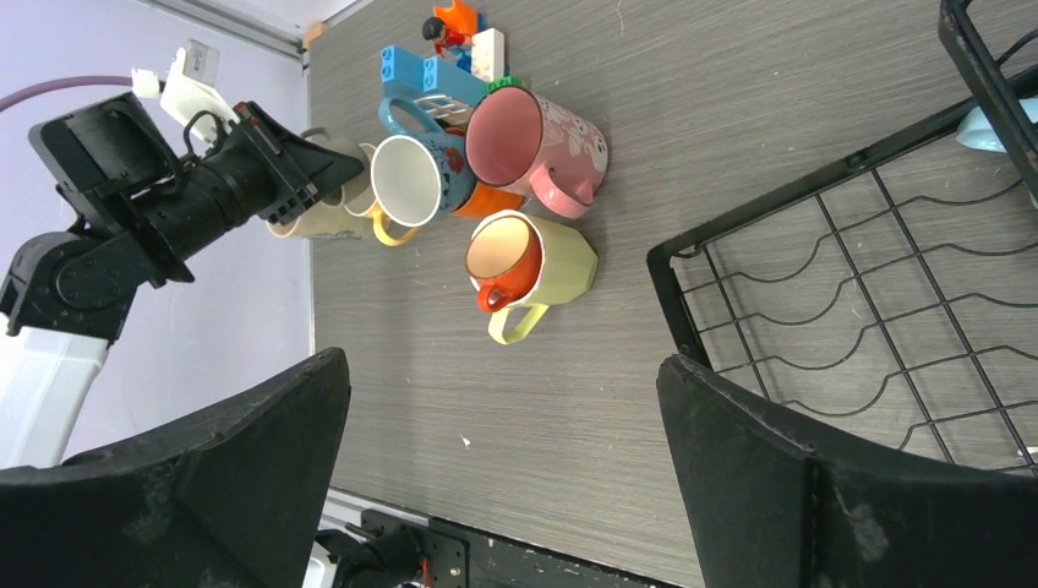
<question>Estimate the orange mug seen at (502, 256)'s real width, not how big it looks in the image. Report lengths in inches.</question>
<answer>approx. 2.5 inches</answer>
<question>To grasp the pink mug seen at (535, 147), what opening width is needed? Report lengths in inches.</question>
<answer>approx. 3.2 inches</answer>
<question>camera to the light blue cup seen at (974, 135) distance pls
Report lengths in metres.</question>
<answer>approx. 0.306 metres</answer>
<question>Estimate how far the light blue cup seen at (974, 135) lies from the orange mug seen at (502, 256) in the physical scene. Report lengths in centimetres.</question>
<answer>approx. 31.6 centimetres</answer>
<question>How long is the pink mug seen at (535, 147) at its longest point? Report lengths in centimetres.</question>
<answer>approx. 13.4 centimetres</answer>
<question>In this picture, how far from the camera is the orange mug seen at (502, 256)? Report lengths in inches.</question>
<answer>approx. 17.4 inches</answer>
